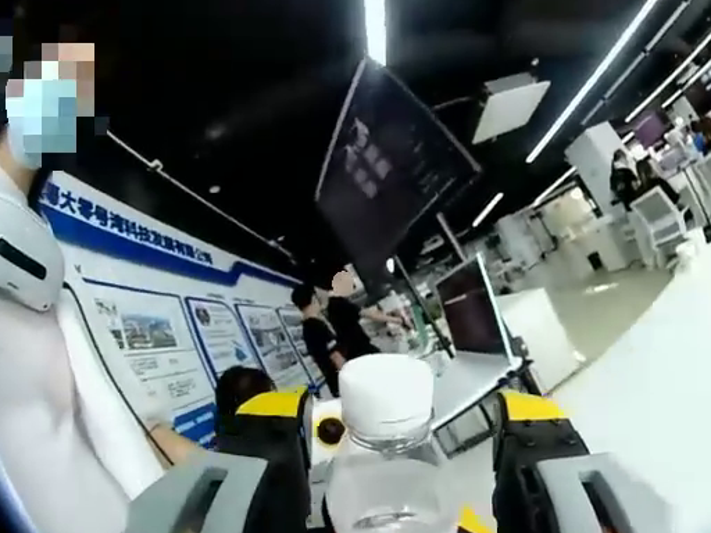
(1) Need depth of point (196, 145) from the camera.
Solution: 6.8 feet
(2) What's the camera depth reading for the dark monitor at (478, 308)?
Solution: 2.0 feet
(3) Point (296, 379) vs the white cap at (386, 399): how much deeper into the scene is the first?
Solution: 9.9 feet
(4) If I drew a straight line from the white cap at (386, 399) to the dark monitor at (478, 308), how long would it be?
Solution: 1.9 feet
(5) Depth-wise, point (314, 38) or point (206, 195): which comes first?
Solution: point (314, 38)
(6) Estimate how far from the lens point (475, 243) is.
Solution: 16.4 feet
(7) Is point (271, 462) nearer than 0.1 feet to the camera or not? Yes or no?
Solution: no
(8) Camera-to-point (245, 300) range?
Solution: 9.7 feet
